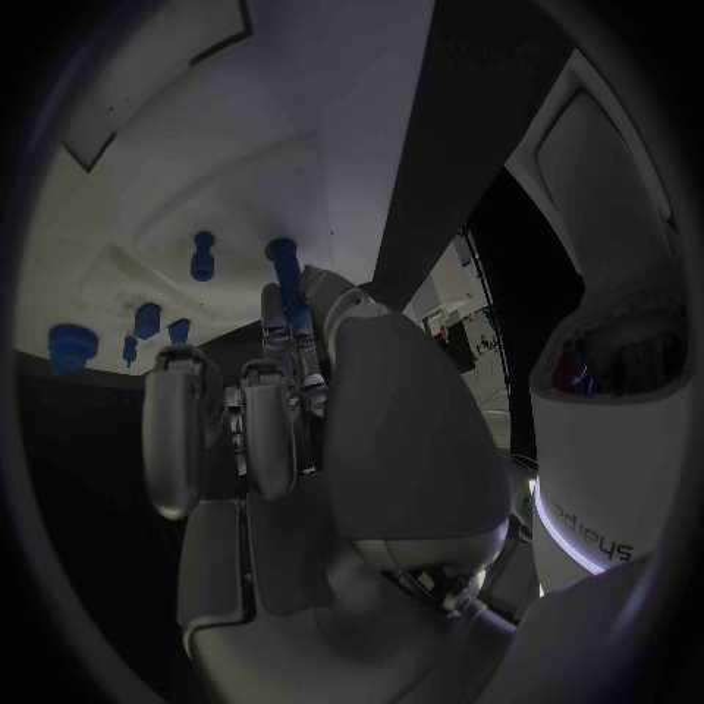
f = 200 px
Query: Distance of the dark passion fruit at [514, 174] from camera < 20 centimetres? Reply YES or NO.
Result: Not in the image.
Query: What is the depth value of the slim blue peg at [289, 277], in centimetres? A rough figure will do. Spell it out.
Result: Thirteen centimetres.
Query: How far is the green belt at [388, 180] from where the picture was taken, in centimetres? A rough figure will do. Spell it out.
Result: Not visible.
